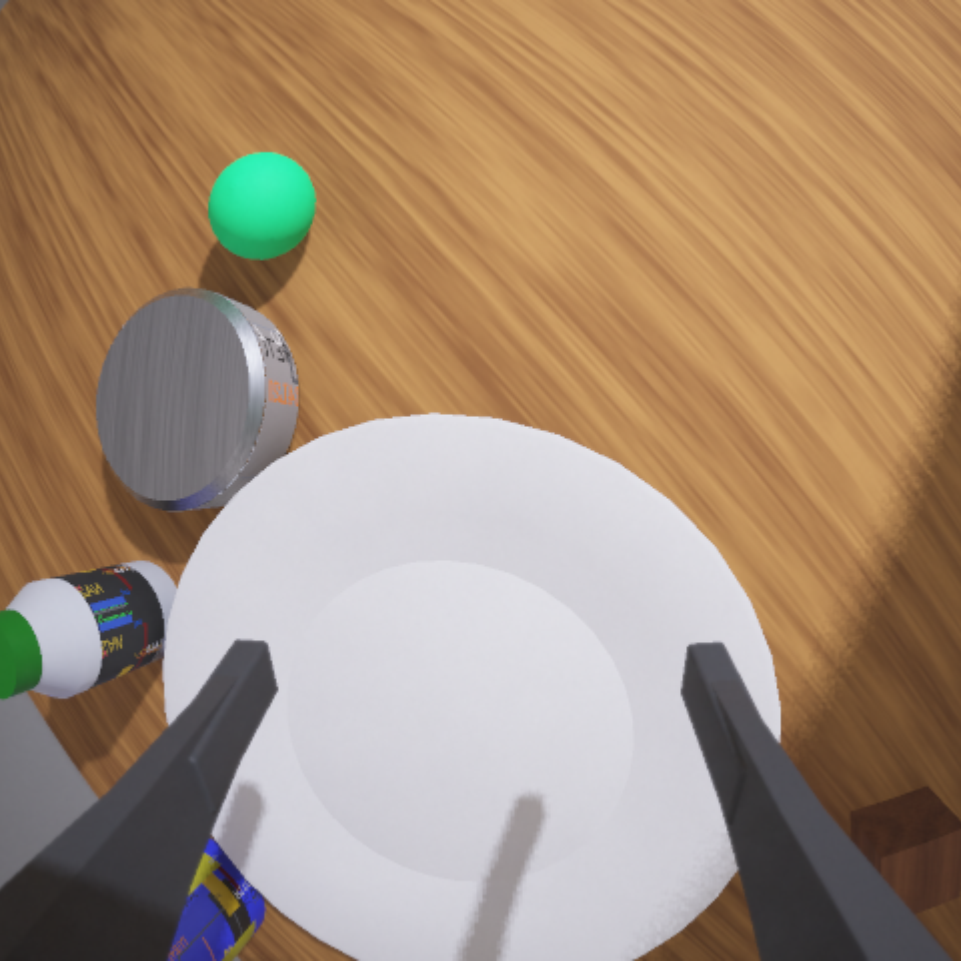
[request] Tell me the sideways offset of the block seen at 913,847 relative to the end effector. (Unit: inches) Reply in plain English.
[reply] To be in line with the block seen at 913,847, the fingertips should slide 6.0 inches to the right.
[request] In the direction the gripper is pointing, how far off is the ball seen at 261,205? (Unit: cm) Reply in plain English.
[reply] Depth-wise, along the approach, the ball seen at 261,205 lies in front of the fingers by 10.9 centimetres.
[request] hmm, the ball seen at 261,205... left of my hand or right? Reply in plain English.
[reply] With respect to the fingers, the ball seen at 261,205 is located on the left.
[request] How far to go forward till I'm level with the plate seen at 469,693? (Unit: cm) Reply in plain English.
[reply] Depth-wise, along the approach, the plate seen at 469,693 lies in front of the fingers by 8.2 centimetres.
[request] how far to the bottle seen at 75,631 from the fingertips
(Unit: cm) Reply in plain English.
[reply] The straight-line distance between the gripper tips and the bottle seen at 75,631 is 15.8 centimetres.
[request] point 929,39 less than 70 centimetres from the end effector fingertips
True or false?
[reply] True
